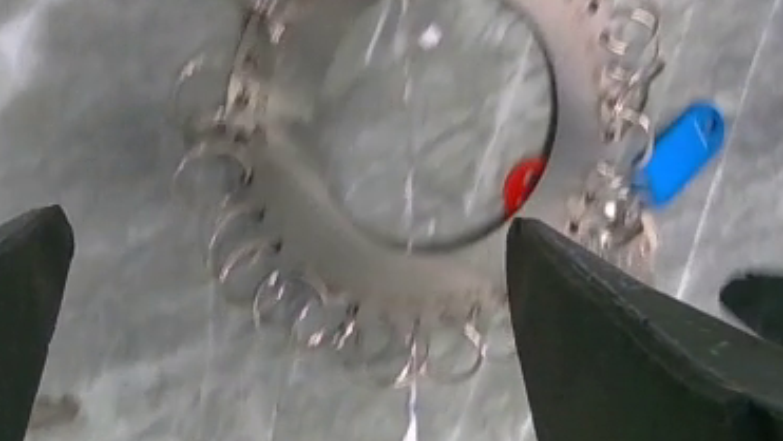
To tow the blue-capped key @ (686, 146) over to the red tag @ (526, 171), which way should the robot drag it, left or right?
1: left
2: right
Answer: 1
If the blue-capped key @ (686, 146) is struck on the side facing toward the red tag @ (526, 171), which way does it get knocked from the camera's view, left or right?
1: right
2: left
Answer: 1
